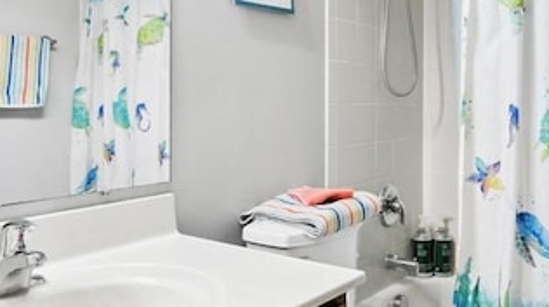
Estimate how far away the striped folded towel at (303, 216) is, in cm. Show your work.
Edges: (242, 215), (379, 212)
Actual size ≈ 34.5 cm
Apparent size = √((379 − 242)² + (215 − 212)²) = 137 px
Focal length ≈ 580 px
Distance from the camera = focal length × actual size / apparent size = 580 × 34.5 / 137 = 146.1 cm
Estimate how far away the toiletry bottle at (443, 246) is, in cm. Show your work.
Edges: (443, 218), (443, 275)
Actual size ≈ 23.1 cm
Apparent size = 275 − 218 = 57 px
Distance from the camera = focal length × actual size / apparent size = 580 × 23.1 / 57 = 235.1 cm
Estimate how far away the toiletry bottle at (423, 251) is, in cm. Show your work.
Edges: (422, 222), (422, 274)
Actual size ≈ 21.1 cm
Apparent size = 274 − 222 = 52 px
Distance from the camera = focal length × actual size / apparent size = 580 × 21.1 / 52 = 235.3 cm
